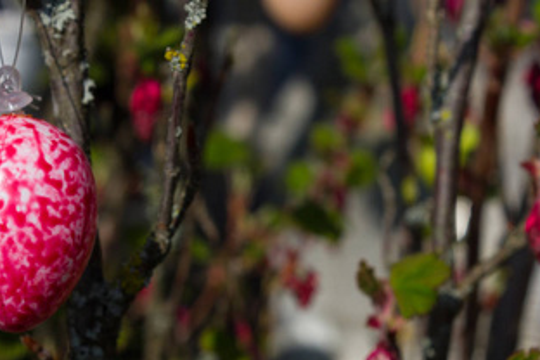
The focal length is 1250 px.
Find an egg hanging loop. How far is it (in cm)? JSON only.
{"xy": [9, 90], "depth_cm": 36.1}
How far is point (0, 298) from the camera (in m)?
0.353
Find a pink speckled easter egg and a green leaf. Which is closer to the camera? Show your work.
Pink speckled easter egg: at (14, 218), depth ≈ 34.6 cm
Green leaf: at (417, 282), depth ≈ 39.1 cm
Depths: 34.6 < 39.1
Closer to the camera: pink speckled easter egg
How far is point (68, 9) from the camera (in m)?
0.363
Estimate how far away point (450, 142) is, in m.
0.422
